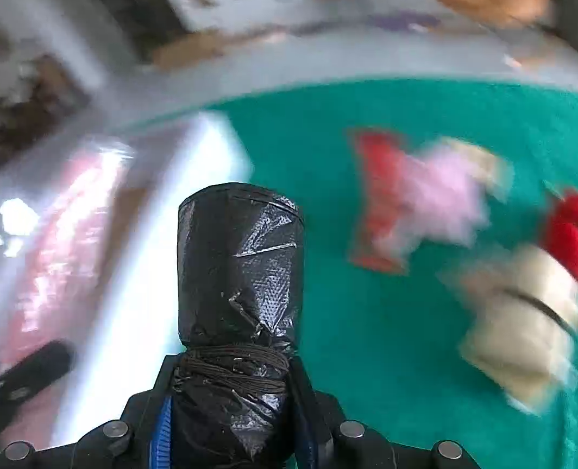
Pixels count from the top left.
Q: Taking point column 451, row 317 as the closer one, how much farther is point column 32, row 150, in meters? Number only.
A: 2.86
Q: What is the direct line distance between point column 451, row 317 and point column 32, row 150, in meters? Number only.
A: 4.42
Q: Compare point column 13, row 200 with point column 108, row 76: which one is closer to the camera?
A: point column 13, row 200
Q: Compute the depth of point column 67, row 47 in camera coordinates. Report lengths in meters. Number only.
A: 2.92
